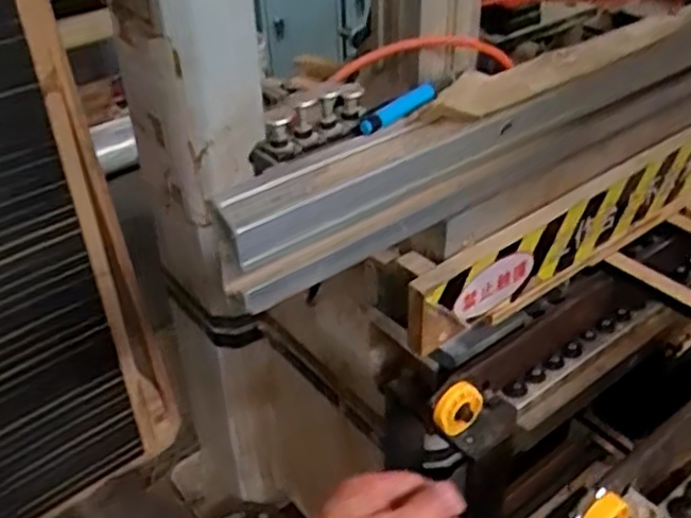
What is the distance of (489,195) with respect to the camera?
2.099ft

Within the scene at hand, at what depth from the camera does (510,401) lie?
83.3 cm

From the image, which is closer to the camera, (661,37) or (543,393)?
(661,37)

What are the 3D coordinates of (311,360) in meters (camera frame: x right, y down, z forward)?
(-0.063, 0.187, 1.363)

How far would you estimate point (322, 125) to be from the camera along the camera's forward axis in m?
0.523

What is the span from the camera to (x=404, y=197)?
0.560 meters

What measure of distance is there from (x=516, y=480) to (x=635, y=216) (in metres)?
0.569

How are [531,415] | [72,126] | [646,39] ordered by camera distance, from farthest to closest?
1. [531,415]
2. [72,126]
3. [646,39]

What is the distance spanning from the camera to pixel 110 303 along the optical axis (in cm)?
88.0

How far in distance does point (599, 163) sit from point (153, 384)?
0.654 meters

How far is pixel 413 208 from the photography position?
1.886 ft

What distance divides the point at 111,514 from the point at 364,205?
1571 millimetres

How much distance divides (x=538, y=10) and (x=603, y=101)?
0.374m

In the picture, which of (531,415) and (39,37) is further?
(531,415)

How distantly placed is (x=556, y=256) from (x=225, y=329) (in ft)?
2.671

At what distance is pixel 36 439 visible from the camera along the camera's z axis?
910mm

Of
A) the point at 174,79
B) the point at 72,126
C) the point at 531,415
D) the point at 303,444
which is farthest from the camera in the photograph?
the point at 303,444

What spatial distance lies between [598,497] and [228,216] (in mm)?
369

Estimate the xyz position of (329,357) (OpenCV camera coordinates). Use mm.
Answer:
(-28, 173, 1304)

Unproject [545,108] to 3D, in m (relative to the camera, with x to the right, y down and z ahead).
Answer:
(0.165, -0.124, 0.608)

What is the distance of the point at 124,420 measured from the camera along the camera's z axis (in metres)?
0.993

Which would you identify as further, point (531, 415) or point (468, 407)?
point (531, 415)

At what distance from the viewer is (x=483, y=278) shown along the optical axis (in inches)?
26.60
